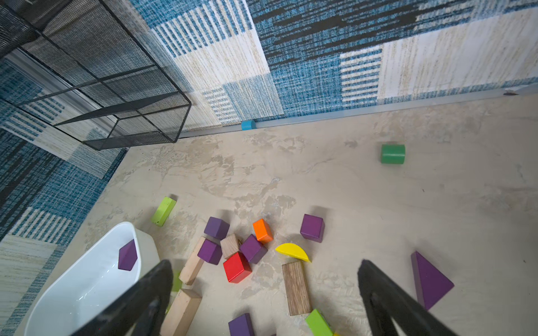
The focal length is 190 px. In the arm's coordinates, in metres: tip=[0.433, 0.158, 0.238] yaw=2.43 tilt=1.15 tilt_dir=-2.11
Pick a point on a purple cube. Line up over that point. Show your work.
Purple cube: at (311, 227)
Spot straight below the gripper: (324, 304)
Offset right in the image ≈ 0.001 m
Offset up in the image ≈ 0.089 m
Image right, in the arm's axes = (cos(yaw), sin(yaw)) = (cos(2.43), sin(2.43)) = (-0.757, 0.653)
Image up, in the arm's axes = (-sin(yaw), cos(yaw)) = (-0.653, -0.757)
Move = offset right × image right + offset up × image up = 0.001 × (-0.757, 0.653) + 0.089 × (-0.653, -0.757) = (-0.059, -0.067) m
New position = tip + move = (0.433, 0.158) + (-0.059, -0.067) = (0.374, 0.091) m
Distance to move = √((-0.059)² + (-0.067)²) = 0.089 m
Lined up before moving (within 0.02 m)? 0.089 ≥ 0.02, so no
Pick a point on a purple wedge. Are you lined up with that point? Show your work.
Purple wedge: at (430, 280)
Spot straight below the gripper: (324, 304)
Offset right in the image ≈ 0.123 m
Offset up in the image ≈ 0.018 m
Image right, in the arm's axes = (cos(yaw), sin(yaw)) = (cos(2.43), sin(2.43)) = (-0.757, 0.653)
Image up, in the arm's axes = (-sin(yaw), cos(yaw)) = (-0.653, -0.757)
Move = offset right × image right + offset up × image up = 0.123 × (-0.757, 0.653) + 0.018 × (-0.653, -0.757) = (-0.105, 0.067) m
New position = tip + move = (0.433, 0.158) + (-0.105, 0.067) = (0.328, 0.225) m
Distance to move = √((-0.105)² + 0.067²) = 0.125 m
Lined up (within 0.02 m)? 0.125 ≥ 0.02, so no
